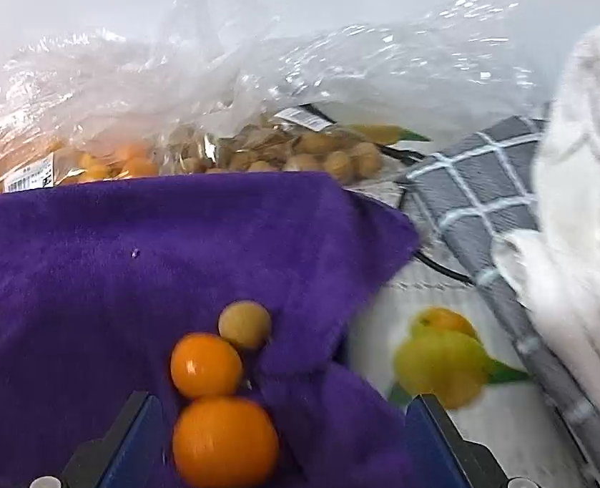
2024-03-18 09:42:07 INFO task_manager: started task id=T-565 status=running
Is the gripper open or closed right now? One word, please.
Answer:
Open
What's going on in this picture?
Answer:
Two orange fruits and a small tan round one sit on a purple cloth in front of the gripper, with clear plastic bags of more fruit behind and other cloths to the right.
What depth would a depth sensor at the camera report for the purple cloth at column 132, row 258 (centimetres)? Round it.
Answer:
27
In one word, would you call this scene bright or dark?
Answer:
Bright
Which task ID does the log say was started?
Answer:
The log says task T-565 was started.
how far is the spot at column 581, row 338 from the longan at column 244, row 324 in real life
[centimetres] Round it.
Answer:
16
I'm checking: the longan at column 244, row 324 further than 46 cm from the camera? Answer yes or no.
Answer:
no
